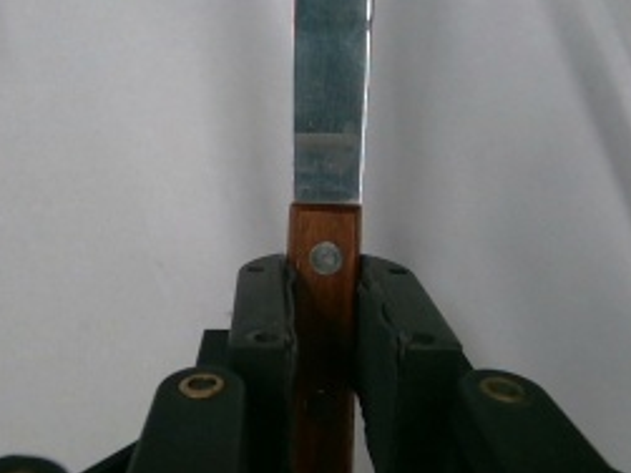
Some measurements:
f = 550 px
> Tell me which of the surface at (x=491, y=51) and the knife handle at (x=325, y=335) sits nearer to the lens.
knife handle at (x=325, y=335)
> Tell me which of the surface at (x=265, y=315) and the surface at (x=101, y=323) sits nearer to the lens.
surface at (x=265, y=315)
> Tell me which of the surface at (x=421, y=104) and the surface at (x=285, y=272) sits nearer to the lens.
surface at (x=285, y=272)
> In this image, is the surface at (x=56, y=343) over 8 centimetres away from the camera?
yes
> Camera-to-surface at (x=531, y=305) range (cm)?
13.7
